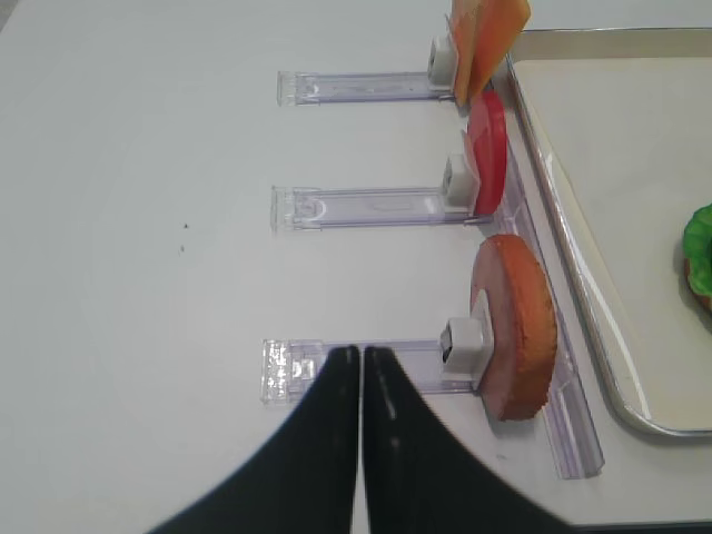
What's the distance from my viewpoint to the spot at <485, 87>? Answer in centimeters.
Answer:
It's roughly 46.6 centimeters from the lens.
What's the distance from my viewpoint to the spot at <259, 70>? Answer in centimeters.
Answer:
It's roughly 51.5 centimeters from the lens.
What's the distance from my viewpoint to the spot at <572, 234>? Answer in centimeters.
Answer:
It's roughly 38.0 centimeters from the lens.
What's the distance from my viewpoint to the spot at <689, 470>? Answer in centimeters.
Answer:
It's roughly 29.2 centimeters from the lens.
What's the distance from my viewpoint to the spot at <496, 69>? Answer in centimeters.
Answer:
It's roughly 43.2 centimeters from the lens.
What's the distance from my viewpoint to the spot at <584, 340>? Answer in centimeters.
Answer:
It's roughly 33.7 centimeters from the lens.
